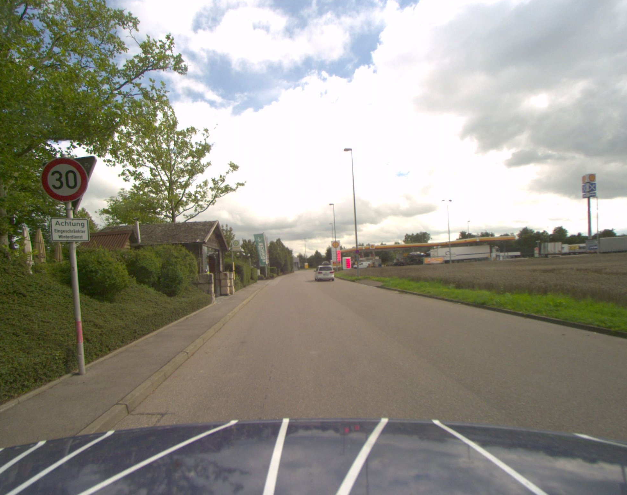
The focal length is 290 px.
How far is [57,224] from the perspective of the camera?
839 inches

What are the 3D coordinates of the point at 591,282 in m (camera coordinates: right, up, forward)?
(9.41, -1.26, 10.86)

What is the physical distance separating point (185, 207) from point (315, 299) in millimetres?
17701

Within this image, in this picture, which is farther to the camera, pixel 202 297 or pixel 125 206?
pixel 125 206

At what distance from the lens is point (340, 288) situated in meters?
19.7

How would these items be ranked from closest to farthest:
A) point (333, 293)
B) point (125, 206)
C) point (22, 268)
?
point (22, 268) < point (333, 293) < point (125, 206)

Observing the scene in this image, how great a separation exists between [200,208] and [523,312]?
69.5ft

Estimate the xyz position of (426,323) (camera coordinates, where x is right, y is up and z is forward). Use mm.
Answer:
(3009, -2077, 8097)

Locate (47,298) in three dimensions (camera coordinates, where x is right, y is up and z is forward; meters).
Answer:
(-4.60, -0.88, 4.57)

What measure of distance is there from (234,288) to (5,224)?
11956 millimetres

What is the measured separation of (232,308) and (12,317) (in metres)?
7.49

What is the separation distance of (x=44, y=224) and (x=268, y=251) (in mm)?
28256

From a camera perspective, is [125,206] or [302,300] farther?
[125,206]

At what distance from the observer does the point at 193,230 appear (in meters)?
13.2

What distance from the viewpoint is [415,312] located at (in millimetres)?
9794

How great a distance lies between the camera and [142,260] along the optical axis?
25.1 ft

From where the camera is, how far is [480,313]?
922 centimetres

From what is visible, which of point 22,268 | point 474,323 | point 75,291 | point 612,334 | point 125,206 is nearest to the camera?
point 22,268

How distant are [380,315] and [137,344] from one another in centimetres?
693

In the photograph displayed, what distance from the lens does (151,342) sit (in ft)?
19.3

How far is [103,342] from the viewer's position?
14.2ft

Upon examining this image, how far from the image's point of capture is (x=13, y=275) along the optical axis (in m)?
4.53

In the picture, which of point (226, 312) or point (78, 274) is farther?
point (226, 312)
